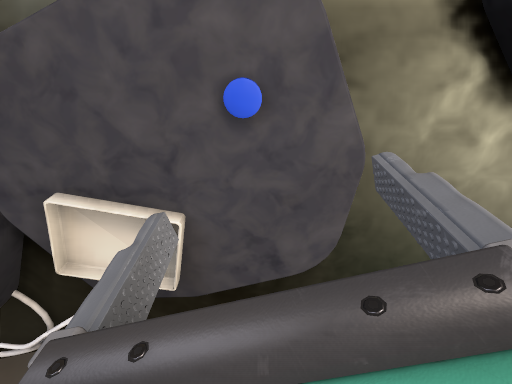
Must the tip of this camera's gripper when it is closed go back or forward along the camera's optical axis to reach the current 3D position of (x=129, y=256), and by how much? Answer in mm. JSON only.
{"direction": "back", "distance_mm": 30}

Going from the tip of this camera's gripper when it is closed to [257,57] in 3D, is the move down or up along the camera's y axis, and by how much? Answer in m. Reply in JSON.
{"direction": "up", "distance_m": 0.152}

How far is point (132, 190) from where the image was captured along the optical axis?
0.389 m

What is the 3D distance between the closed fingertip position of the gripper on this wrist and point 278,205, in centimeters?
24.7

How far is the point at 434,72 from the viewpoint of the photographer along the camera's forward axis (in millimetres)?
382

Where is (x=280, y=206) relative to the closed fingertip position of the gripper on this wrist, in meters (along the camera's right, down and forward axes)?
(0.028, 0.016, 0.246)

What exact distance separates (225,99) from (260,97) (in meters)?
0.040

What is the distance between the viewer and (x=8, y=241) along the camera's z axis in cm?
47.4

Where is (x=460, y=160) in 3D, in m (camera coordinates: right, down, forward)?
(0.316, -0.049, 0.439)

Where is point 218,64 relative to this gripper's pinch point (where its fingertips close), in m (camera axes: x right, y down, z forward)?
(-0.048, -0.146, 0.163)

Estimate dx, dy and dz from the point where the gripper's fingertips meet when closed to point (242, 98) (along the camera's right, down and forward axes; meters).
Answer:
(-0.022, -0.111, 0.171)

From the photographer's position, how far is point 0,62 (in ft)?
1.039

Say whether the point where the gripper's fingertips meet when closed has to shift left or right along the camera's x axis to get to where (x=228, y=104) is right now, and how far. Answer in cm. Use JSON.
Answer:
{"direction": "left", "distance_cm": 3.8}

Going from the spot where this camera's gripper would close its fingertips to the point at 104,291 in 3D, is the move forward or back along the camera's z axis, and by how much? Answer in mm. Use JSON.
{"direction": "back", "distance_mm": 47}

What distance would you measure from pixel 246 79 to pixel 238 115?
1.59 inches

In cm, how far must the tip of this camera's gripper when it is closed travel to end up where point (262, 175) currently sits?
22.6

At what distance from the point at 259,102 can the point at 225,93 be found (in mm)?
40

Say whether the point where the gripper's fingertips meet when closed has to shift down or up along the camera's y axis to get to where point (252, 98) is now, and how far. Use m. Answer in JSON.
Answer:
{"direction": "up", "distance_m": 0.111}

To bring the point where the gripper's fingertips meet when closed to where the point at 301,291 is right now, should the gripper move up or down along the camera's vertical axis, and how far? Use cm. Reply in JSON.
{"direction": "down", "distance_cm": 1.7}

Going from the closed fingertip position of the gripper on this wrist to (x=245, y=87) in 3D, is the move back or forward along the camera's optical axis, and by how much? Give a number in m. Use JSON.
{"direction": "forward", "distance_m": 0.166}
